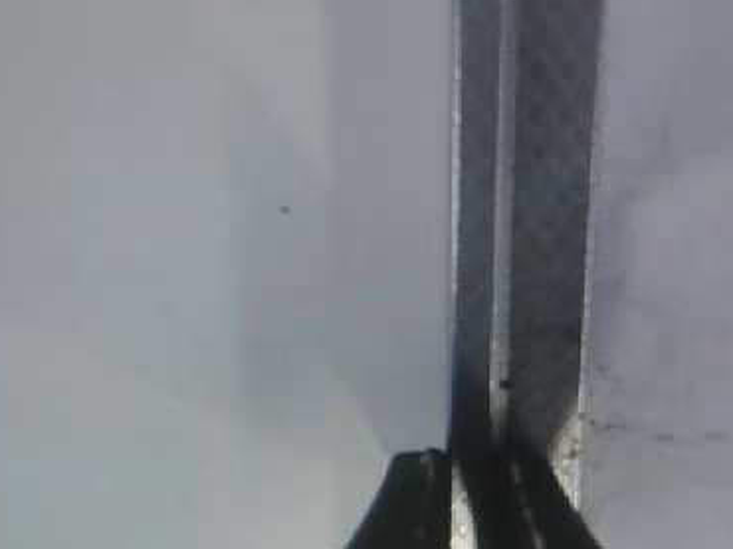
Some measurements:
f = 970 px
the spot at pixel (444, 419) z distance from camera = 12 cm
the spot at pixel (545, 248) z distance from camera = 11 cm
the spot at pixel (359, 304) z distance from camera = 12 cm
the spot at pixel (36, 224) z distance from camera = 13 cm
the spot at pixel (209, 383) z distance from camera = 13 cm
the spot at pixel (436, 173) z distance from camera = 11 cm
